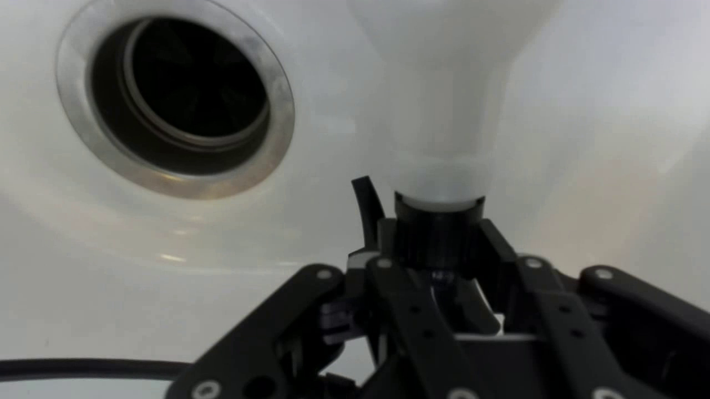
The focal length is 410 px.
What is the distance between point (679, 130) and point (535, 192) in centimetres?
8.3

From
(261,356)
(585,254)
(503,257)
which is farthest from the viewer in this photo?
(585,254)

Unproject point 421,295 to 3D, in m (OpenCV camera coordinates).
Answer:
(0.016, 0.024, 0.102)

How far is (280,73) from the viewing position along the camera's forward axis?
20.2cm

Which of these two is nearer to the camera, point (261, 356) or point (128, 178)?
point (261, 356)

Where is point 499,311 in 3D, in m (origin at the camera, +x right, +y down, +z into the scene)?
(0.048, 0.037, 0.137)

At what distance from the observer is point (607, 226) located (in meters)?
0.260

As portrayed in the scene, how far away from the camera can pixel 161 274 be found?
25.1 cm

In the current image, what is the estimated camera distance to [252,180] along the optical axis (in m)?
0.242

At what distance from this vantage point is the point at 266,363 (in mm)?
87

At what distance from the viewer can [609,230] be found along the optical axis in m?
0.260

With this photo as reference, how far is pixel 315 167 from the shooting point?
0.239 metres

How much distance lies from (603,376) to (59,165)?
0.854 ft

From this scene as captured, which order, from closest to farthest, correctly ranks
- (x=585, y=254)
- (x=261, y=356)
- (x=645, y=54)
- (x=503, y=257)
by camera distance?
(x=261, y=356) → (x=503, y=257) → (x=645, y=54) → (x=585, y=254)

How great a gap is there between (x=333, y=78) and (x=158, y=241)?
147 millimetres

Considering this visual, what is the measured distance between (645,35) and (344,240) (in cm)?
20.0

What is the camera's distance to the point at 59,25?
0.604 ft

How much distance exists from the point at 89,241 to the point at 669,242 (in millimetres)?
338

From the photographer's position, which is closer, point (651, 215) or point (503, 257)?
point (503, 257)

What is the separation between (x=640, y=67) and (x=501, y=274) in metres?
0.161

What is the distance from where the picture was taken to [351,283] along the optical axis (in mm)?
125

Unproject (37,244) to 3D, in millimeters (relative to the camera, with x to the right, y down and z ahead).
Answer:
(-179, 24, 229)
